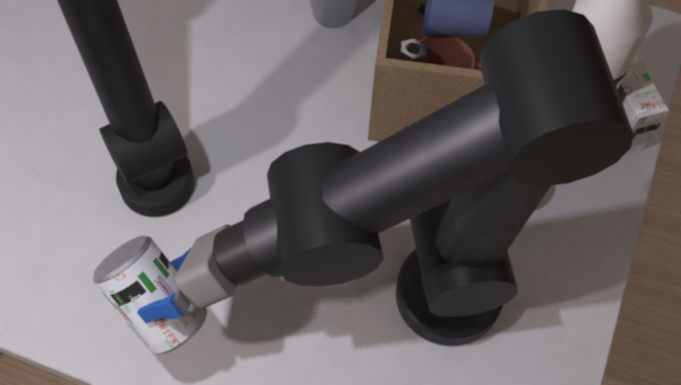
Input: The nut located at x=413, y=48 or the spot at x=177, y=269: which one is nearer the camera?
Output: The spot at x=177, y=269
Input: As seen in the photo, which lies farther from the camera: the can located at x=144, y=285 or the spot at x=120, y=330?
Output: The spot at x=120, y=330
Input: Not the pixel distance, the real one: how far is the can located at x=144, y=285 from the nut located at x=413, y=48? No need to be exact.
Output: ~474 millimeters
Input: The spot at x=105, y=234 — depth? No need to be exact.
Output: ~1119 millimeters
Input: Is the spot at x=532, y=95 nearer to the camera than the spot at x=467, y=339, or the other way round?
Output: The spot at x=532, y=95
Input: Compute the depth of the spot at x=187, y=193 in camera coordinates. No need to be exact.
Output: ~1128 millimeters
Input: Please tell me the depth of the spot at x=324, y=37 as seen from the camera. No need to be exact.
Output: ~1277 millimeters
